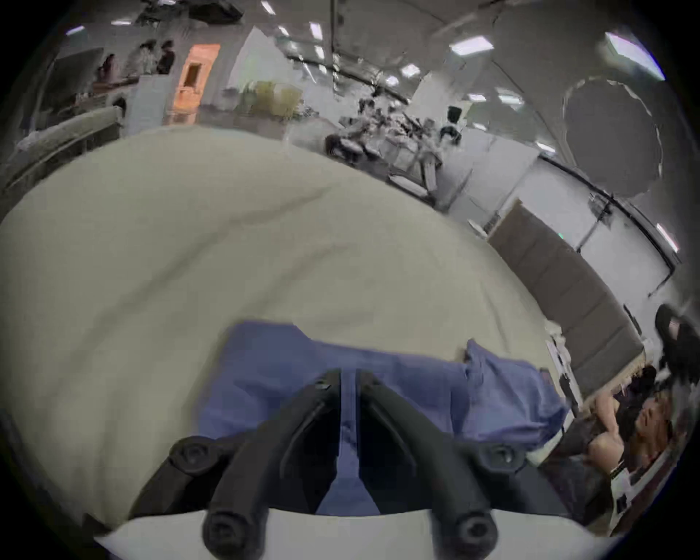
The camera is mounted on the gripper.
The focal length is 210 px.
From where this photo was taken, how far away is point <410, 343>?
approx. 23.6 cm
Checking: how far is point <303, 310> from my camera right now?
approx. 20.2 cm
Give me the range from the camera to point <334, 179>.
approx. 58.7 cm
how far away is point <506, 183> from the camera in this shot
approx. 206.1 cm
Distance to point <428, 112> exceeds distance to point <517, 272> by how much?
approx. 313.6 cm
